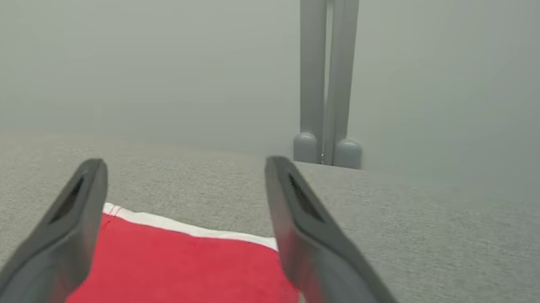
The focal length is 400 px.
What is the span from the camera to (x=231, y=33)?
65.0 cm

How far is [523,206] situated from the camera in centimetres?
35.3

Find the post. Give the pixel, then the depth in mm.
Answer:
(314, 25), 615 mm

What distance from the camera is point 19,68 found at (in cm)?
81.6

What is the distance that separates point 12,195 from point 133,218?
185mm

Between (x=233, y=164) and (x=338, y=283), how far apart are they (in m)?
0.344

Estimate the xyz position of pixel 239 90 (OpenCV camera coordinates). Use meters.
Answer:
(-0.052, -0.106, 0.700)

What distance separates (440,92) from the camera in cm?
61.5

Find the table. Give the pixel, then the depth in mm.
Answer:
(465, 270), 289 mm

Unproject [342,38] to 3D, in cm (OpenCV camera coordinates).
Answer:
(10.2, -16.3, 61.2)

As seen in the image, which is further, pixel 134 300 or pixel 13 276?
pixel 134 300

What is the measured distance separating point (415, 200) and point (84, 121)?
28.35 inches

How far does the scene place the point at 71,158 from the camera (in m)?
0.423

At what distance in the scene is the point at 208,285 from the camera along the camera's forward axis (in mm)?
224

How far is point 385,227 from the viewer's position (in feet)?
1.070

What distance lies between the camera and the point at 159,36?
26.97 inches

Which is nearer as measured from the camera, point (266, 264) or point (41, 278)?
point (41, 278)

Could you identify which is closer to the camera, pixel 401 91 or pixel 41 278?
pixel 41 278

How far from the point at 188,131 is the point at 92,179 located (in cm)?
69.4

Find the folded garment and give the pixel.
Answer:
(180, 300)
